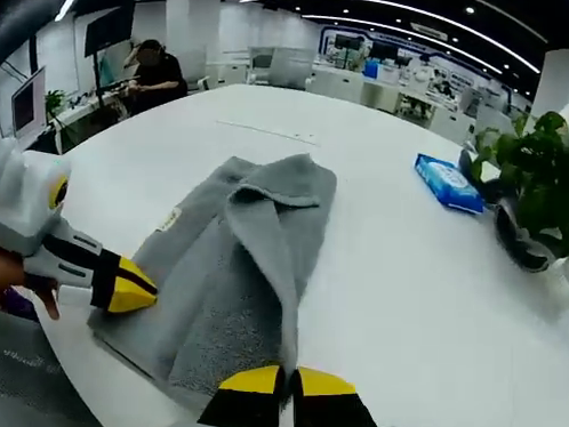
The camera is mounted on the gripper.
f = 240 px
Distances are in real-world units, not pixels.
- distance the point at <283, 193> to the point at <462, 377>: 314 millimeters
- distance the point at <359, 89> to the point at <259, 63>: 1131 millimeters
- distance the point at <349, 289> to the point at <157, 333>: 194 millimeters
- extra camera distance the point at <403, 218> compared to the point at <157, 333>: 171 millimeters
